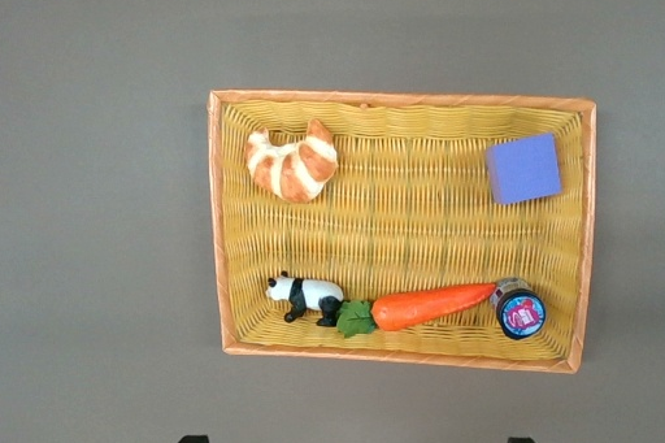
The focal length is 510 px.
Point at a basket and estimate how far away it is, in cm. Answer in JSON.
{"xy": [407, 218], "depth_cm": 58.3}
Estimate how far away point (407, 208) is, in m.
0.581
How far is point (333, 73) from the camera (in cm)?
56.6
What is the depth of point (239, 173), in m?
0.561
